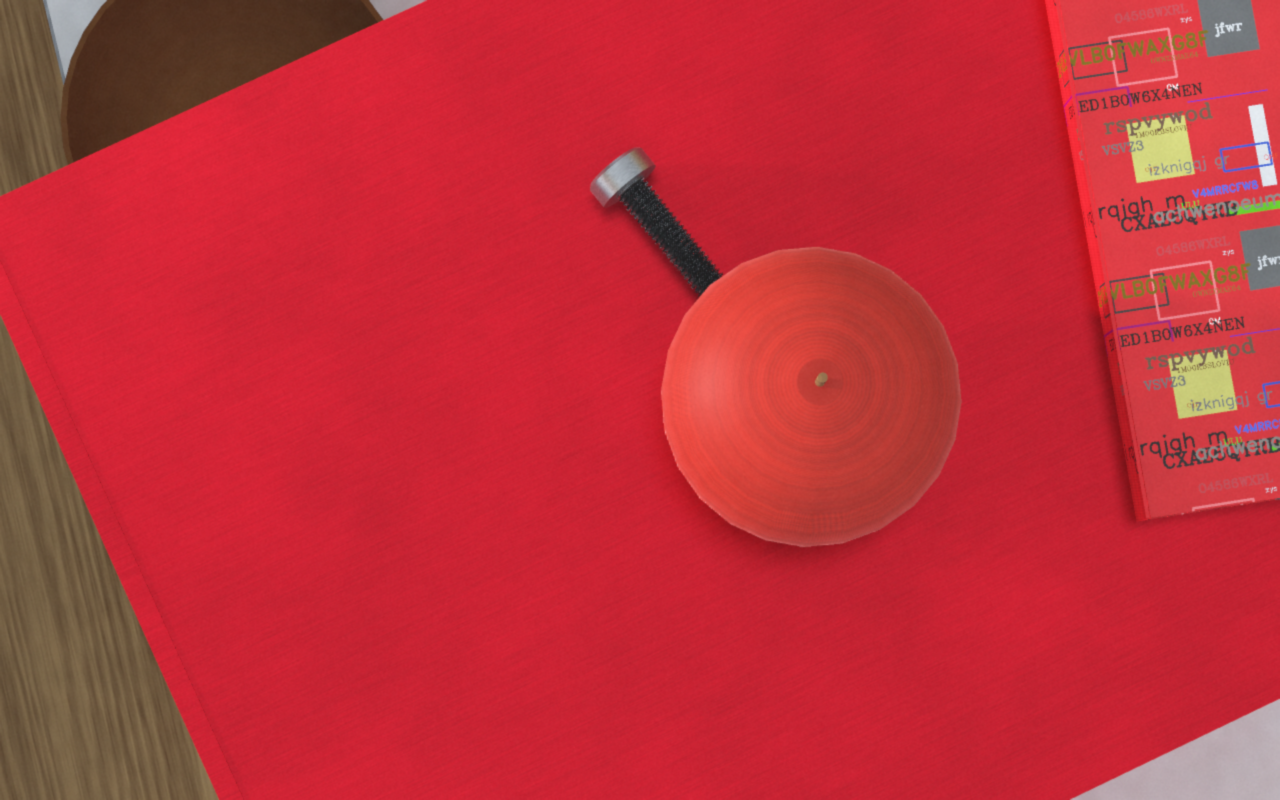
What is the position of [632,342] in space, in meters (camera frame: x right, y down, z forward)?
(-0.002, -0.016, 0.746)

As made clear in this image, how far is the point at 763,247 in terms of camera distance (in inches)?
29.47

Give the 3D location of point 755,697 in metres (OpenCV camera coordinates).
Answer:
(0.033, 0.084, 0.735)

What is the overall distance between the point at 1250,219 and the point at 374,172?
0.817 ft

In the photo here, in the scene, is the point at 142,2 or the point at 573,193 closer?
the point at 573,193

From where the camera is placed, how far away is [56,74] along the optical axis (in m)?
2.195

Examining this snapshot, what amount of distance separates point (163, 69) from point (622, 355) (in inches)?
25.06

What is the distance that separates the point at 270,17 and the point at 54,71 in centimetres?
93.5

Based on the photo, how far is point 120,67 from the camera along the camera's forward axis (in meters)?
1.303

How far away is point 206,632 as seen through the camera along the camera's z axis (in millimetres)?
737

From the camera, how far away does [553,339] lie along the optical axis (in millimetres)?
746

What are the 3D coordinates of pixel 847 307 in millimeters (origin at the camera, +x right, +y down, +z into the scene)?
(54, -24, 676)

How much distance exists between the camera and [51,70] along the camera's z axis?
2196mm

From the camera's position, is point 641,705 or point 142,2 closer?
point 641,705

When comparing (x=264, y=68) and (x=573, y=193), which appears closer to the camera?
(x=573, y=193)

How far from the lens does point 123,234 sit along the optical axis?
749 millimetres

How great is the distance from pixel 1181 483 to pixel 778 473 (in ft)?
0.415

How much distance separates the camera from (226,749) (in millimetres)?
734

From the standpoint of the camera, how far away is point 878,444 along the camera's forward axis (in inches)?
26.50

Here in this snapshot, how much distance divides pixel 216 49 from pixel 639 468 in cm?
64.9

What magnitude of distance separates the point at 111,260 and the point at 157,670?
1.442m
